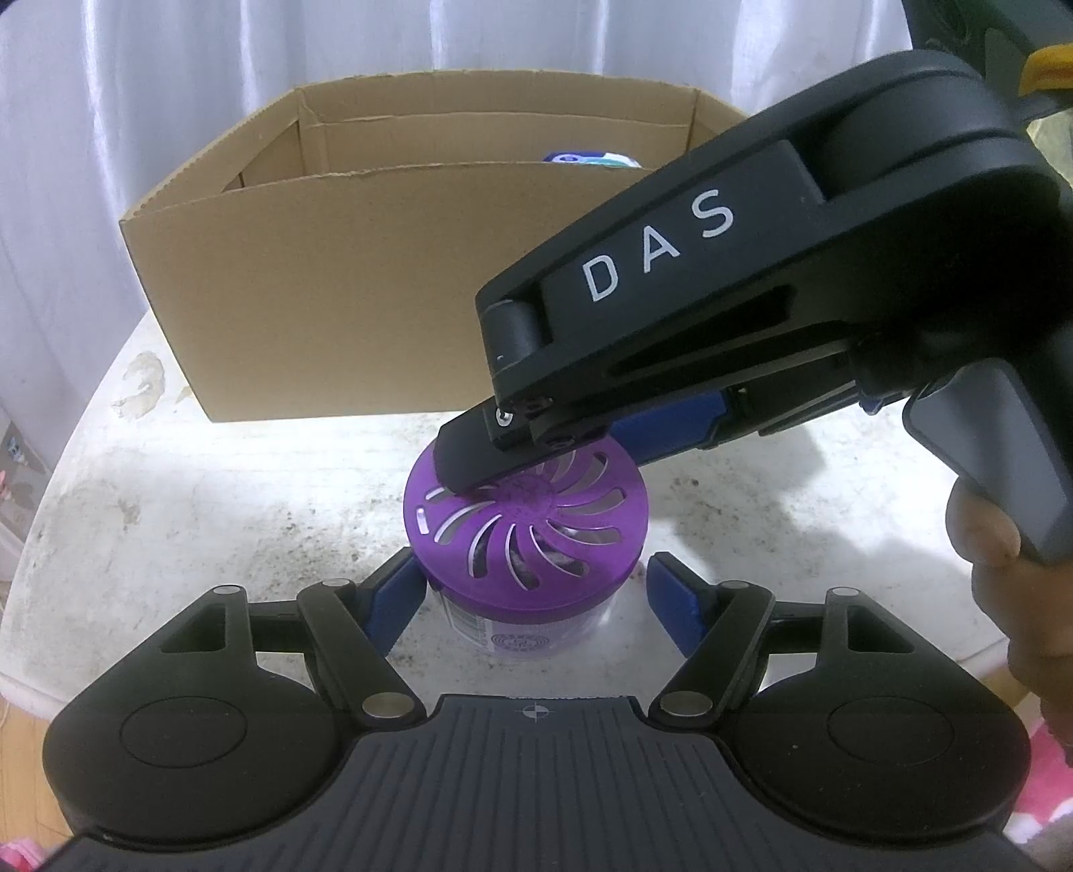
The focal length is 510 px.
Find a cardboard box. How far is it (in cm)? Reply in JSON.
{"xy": [314, 261], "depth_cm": 13.2}
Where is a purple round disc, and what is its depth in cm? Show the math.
Location: (538, 546)
Edges: (408, 537), (646, 527)
Apparent size = sqrt((646 - 408)^2 + (537 - 527)^2) = 238 px
Real size ≈ 5.5 cm
Distance = focal length * real size / apparent size = 510 * 5.5 / 238 = 11.8 cm
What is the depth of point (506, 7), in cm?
32.0
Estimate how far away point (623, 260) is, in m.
0.058
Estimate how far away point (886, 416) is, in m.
0.209
